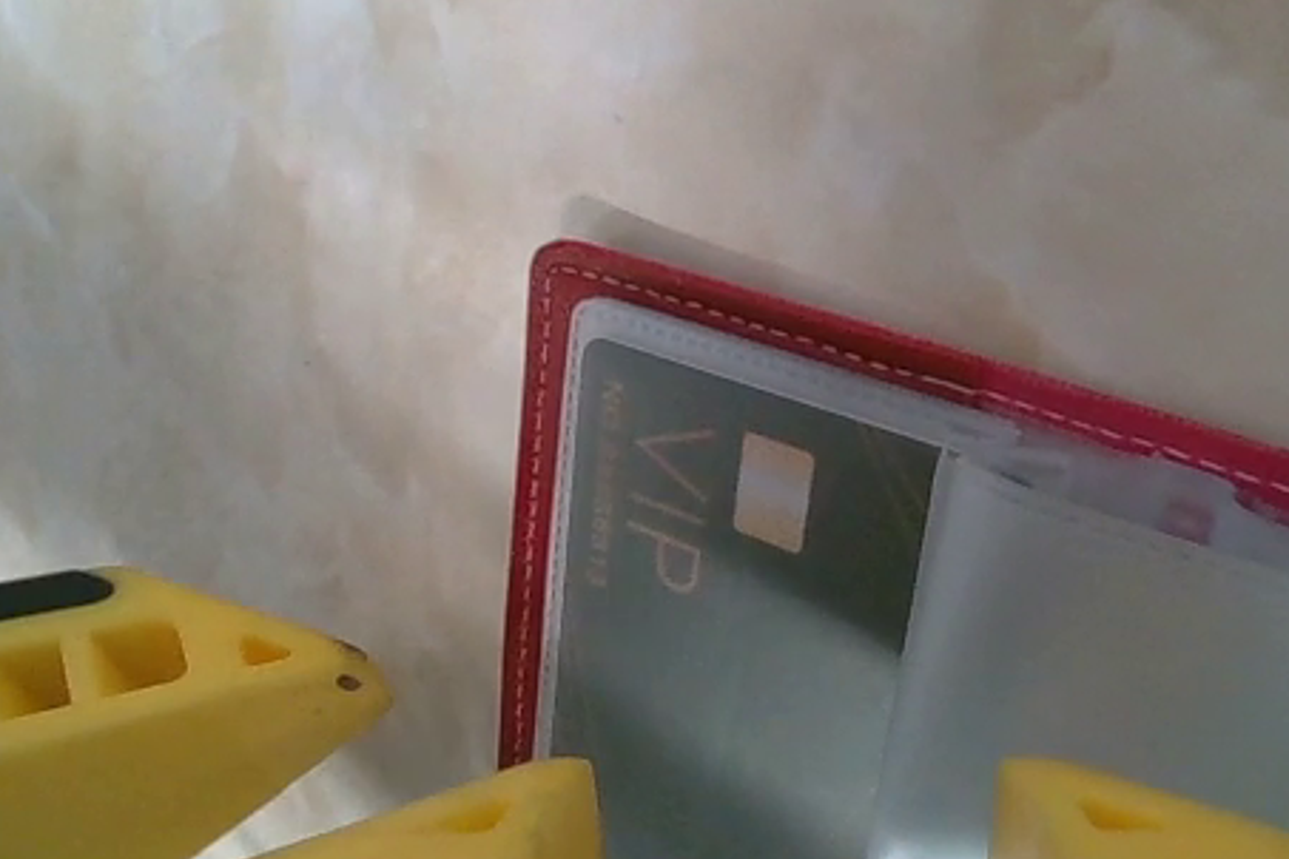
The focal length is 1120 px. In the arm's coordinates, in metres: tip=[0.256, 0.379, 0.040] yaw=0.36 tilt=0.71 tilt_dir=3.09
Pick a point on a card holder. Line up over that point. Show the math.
Card holder: pixel (735, 305)
Spot straight below the gripper: (923, 722)
Gap right in the image ≈ -0.028 m
Gap up in the image ≈ 0.038 m
Image right, in the arm's axes = (cos(yaw), sin(yaw)) = (cos(0.36), sin(0.36)) = (0.936, 0.352)
Image up, in the arm's axes = (-sin(yaw), cos(yaw)) = (-0.352, 0.936)
Move = gap right × image right + gap up × image up = -0.028 × (0.936, 0.352) + 0.038 × (-0.352, 0.936) = (-0.040, 0.026) m
Goal = tip + move = (0.256, 0.379) + (-0.040, 0.026) = (0.216, 0.405) m
Length of the move = √((-0.040)² + 0.026²) = 0.048 m
Lined up before moving (within 0.02 m)? 0.048 ≥ 0.02, so no
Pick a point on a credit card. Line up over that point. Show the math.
Credit card: pixel (735, 553)
Spot straight below the gripper: (923, 722)
Gap right in the image ≈ -0.022 m
Gap up in the image ≈ 0.013 m
Image right, in the arm's axes = (cos(yaw), sin(yaw)) = (cos(0.36), sin(0.36)) = (0.936, 0.352)
Image up, in the arm's axes = (-sin(yaw), cos(yaw)) = (-0.352, 0.936)
Move = gap right × image right + gap up × image up = -0.022 × (0.936, 0.352) + 0.013 × (-0.352, 0.936) = (-0.025, 0.004) m
Goal = tip + move = (0.256, 0.379) + (-0.025, 0.004) = (0.231, 0.383) m
Length of the move = √((-0.025)² + 0.004²) = 0.025 m
Lined up before moving (within 0.02 m)? 0.025 ≥ 0.02, so no
